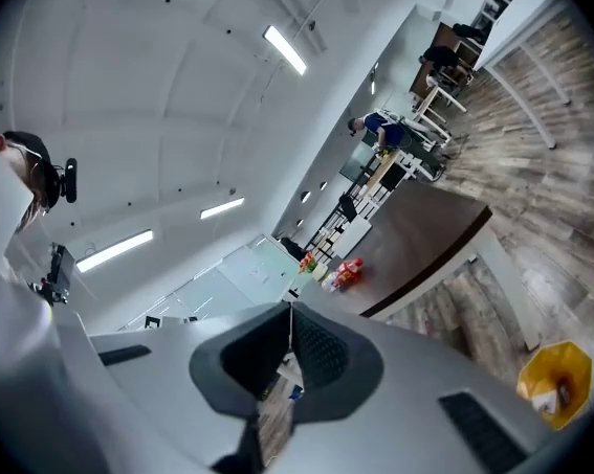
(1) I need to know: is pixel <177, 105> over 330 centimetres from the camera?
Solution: Nope.
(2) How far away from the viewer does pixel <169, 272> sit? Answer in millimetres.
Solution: Roughly 2827 millimetres.
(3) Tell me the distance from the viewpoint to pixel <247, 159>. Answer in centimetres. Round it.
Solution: Roughly 391 centimetres.
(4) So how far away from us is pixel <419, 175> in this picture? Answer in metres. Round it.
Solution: Roughly 2.65 metres.
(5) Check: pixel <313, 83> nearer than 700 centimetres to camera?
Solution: Yep.
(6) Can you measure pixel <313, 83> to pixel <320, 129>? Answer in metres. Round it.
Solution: Roughly 1.26 metres.
